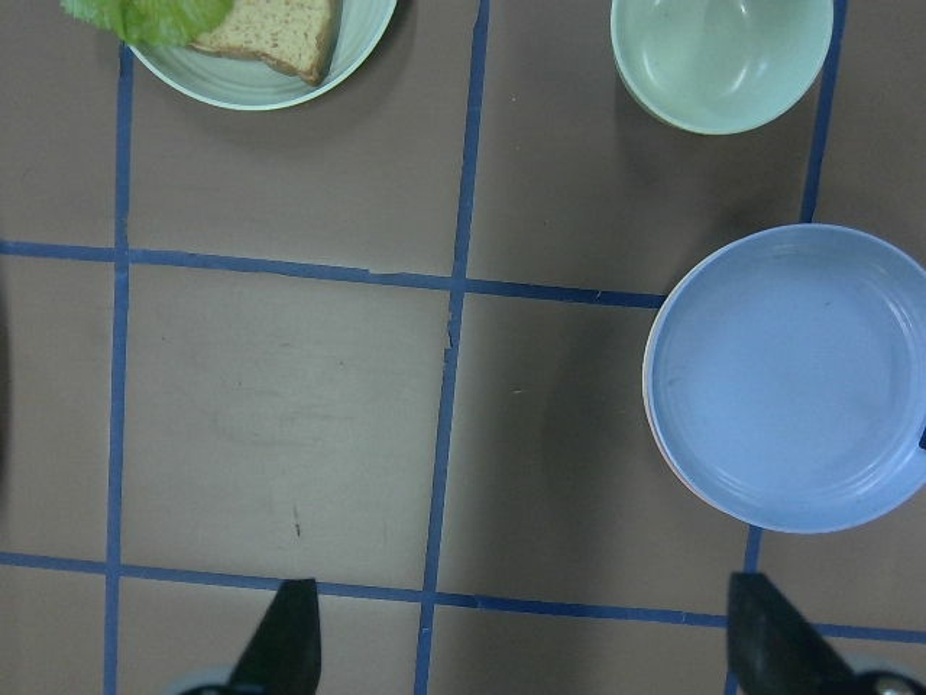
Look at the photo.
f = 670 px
Query: Left/right offset of the blue plate seen at x=786, y=358 with respect to the end effector in centimetres? Just the number. Count right as positive.
Result: +21.6
Query: Which way, up or down in its own camera frame, should the end effector shift to point directly at the blue plate seen at x=786, y=358?
Result: up
Query: Estimate how much forward motion is left before the fingertips draw level with the blue plate seen at x=786, y=358. I need it in centimetres. Just the number.
Result: 33.1
